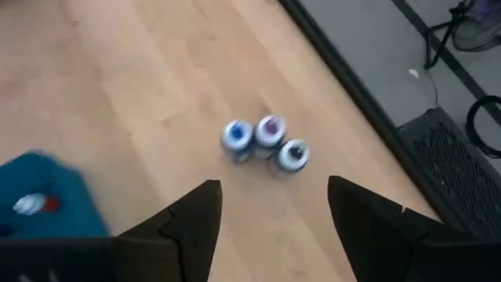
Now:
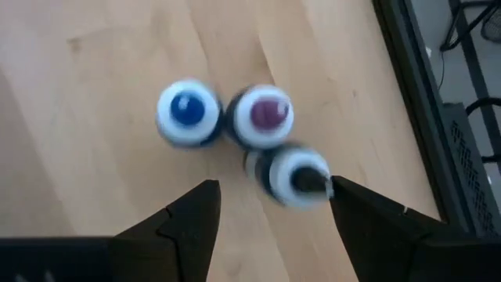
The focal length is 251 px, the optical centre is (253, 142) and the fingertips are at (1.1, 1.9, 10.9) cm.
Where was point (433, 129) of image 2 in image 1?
[386, 129]
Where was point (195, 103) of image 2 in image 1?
[240, 129]
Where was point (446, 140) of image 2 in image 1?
[397, 135]
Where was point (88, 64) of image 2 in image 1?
[173, 130]
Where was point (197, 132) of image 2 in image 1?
[242, 142]
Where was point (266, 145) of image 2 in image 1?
[274, 142]
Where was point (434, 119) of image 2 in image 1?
[385, 123]
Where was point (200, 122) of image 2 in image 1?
[243, 137]
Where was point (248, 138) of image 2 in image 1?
[265, 140]
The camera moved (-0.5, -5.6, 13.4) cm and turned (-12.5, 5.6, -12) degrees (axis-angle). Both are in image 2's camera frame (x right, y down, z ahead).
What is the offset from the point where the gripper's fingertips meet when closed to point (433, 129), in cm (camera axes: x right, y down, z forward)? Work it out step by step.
Match in image 1: (386, 129)
Lens distortion: small
Without the rotation = (386, 129) rotated by (12.5, -5.6, 12) degrees = (364, 100)
Parallax in x = 364 − 433 = -69 px
Pixels from centre = 364 − 253 = 111 px
Depth = (focal length × move right − pixels from centre × move ahead) / parallax = (251 × (-0.5) − 111 × 13.4) / (-69) = (-125.5 − 1487.4) / (-69) = -1612.9 / (-69) = 23.4 cm
Right of the camera ≈ 17.0 cm
Down from the camera ≈ -1.2 cm
From the fingertips = (right, down, depth) − fingertips = (17.0, -1.2, 23.4) − (1.1, 1.9, 10.9) = (15.9, -3.1, 12.5) cm
Between the fingers? no
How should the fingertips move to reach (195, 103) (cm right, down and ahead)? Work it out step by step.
Match in image 1: (240, 129)
Lens distortion: small
Without the rotation = (240, 129) rotated by (12.5, -5.6, 12) degrees = (223, 67)
Parallax in y = 67 − 103 = -36 px
Pixels from centre = 67 − 142 = -75 px
Depth = (focal length × move down − pixels from centre × move ahead) / parallax = (251 × (-5.6) − (-75) × 13.4) / (-36) = (-1405.6 − (-1005)) / (-36) = -400.6 / (-36) = 11.1 cm
Right of the camera = (x − centre x) × depth / focal length = (195 − 253) × 11.1 / 251 = -2.6 cm
Down from the camera = (y − centre y) × depth / focal length = (103 − 142) × 11.1 / 251 = -1.7 cm
From the fingertips = (right, down, depth) − fingertips = (-2.6, -1.7, 11.1) − (1.1, 1.9, 10.9) = (-3.7, -3.6, 0.2) cm
Between the fingers? no
